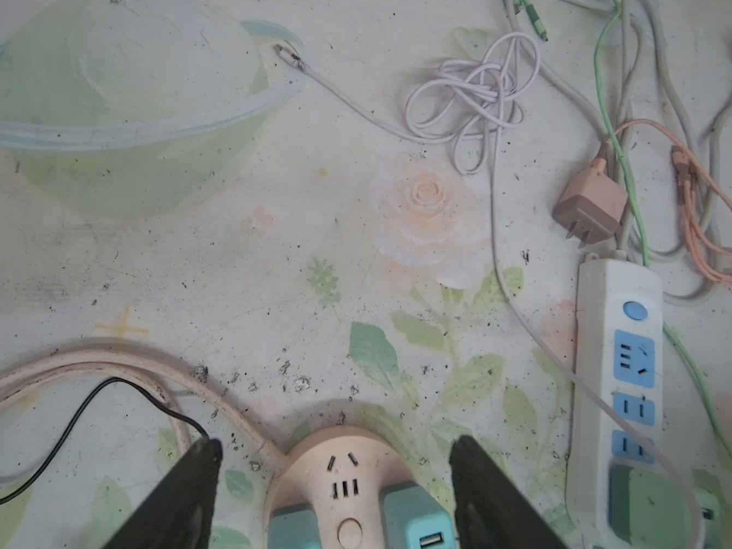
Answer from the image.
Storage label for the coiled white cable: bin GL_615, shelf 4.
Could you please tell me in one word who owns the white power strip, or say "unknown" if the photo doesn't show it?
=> Unknown
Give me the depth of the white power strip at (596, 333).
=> Around 29.8 cm
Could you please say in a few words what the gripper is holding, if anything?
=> Nothing, it's empty
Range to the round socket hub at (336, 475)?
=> Around 22.8 cm
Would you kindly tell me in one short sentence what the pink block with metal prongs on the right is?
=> It is a plug-in charger adapter.
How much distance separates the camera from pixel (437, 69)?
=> Around 30.6 cm
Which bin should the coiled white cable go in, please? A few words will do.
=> Bin GL_615
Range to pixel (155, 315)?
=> Around 24.4 cm
